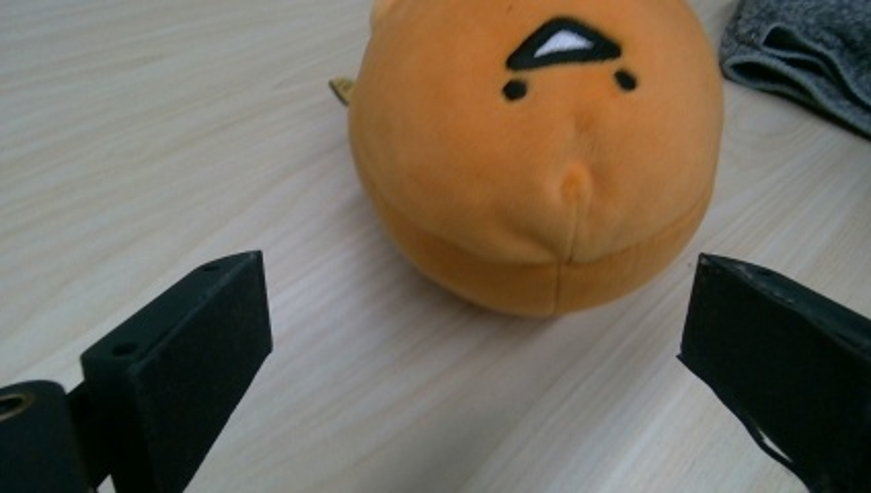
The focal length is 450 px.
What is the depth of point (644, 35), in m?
0.120
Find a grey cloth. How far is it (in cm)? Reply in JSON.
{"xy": [802, 52], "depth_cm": 27.7}
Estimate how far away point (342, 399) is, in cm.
15.3
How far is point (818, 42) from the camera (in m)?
0.282
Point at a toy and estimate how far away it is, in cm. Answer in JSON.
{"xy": [535, 155], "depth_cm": 11.4}
